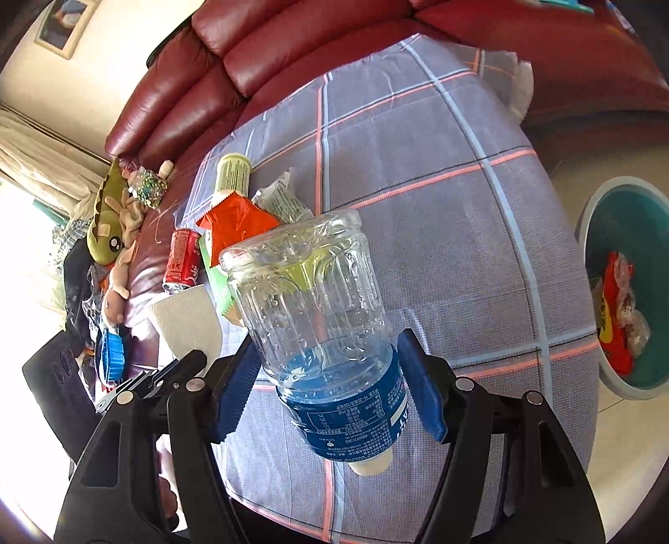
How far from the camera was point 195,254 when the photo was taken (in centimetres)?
35.6

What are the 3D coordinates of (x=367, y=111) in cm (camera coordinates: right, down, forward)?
(4.7, -19.9, 27.9)

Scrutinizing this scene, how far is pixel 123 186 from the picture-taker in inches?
35.39

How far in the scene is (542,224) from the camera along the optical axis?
0.459 ft

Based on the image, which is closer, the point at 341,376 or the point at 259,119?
the point at 341,376

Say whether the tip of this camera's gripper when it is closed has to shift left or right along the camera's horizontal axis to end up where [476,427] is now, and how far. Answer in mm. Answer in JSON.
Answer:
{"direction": "right", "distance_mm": 40}

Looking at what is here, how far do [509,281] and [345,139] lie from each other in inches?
9.35

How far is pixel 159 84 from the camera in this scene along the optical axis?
2.277 ft

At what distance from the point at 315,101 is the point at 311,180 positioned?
188 millimetres

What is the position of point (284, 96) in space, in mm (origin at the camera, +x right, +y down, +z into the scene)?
(-125, -469, 571)

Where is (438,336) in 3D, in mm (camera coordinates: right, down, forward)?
(76, 47, 165)

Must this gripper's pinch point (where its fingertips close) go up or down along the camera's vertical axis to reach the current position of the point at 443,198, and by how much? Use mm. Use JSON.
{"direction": "up", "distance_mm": 95}

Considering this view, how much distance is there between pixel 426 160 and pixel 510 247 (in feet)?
0.368

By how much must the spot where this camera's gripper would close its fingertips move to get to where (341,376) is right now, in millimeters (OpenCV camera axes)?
(3, 5, -34)

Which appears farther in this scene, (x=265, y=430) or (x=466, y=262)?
(x=265, y=430)

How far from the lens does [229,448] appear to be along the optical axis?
233 mm

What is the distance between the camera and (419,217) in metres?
0.201

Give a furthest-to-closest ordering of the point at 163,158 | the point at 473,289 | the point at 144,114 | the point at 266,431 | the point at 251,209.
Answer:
the point at 163,158, the point at 144,114, the point at 251,209, the point at 266,431, the point at 473,289

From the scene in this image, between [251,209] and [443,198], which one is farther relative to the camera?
[251,209]

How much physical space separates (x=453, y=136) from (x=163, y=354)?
53.4 centimetres

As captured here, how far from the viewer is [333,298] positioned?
0.095m

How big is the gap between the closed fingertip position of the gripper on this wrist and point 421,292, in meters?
0.087

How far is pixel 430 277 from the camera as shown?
0.182 m

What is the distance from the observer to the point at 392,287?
196mm

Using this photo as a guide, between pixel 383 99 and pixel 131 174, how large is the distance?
1.290 meters

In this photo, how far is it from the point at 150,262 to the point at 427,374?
29.91 inches

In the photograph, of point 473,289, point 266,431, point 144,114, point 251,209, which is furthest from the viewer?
point 144,114
